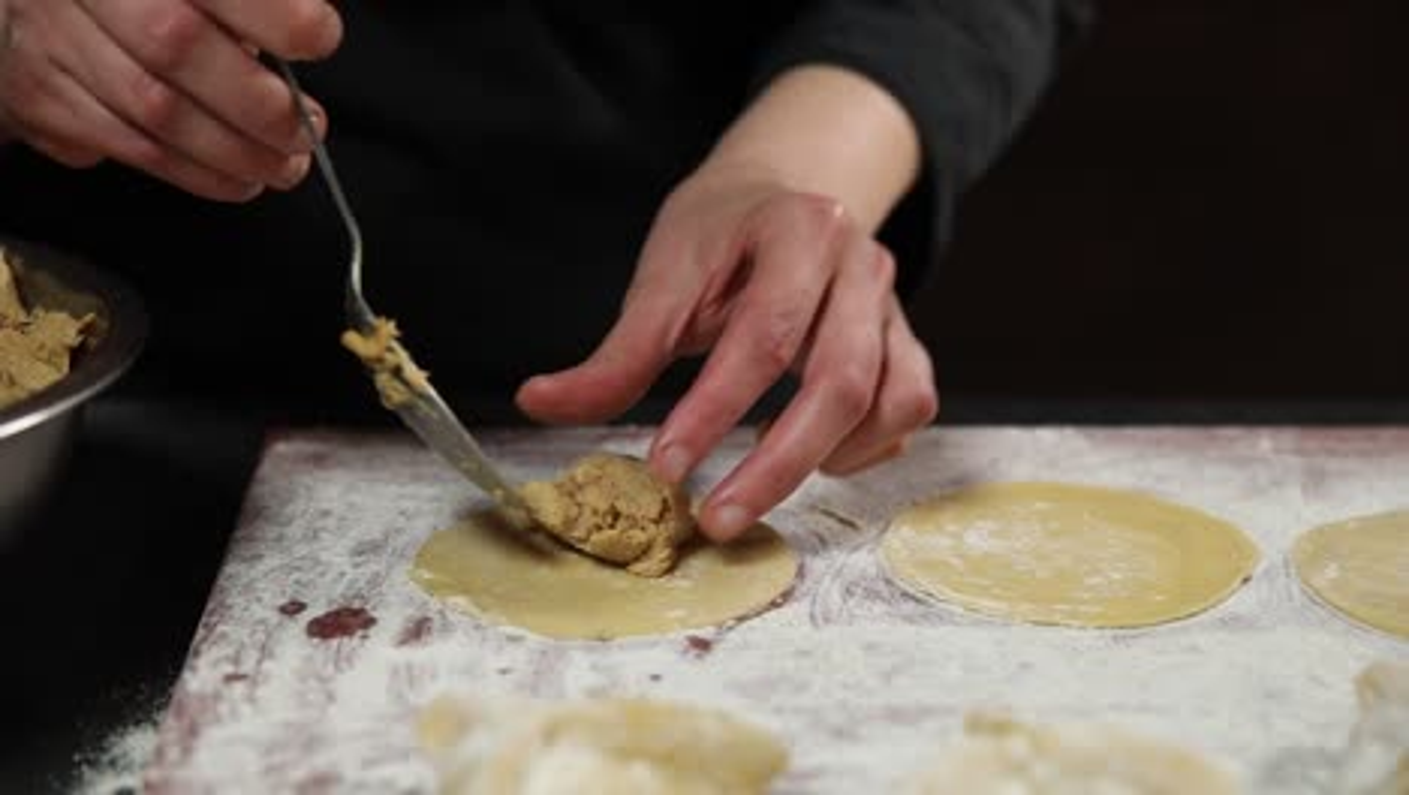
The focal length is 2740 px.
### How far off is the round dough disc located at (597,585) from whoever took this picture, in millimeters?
Estimated at 733 mm.

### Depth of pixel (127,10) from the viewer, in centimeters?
I'd say 68.0 cm.

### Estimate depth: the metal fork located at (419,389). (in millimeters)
Estimated at 719 mm.

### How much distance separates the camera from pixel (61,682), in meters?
I'd estimate 0.698 m.

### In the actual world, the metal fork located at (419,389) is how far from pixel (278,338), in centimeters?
My estimate is 18.1 cm.

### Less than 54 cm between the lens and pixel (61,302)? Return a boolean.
false

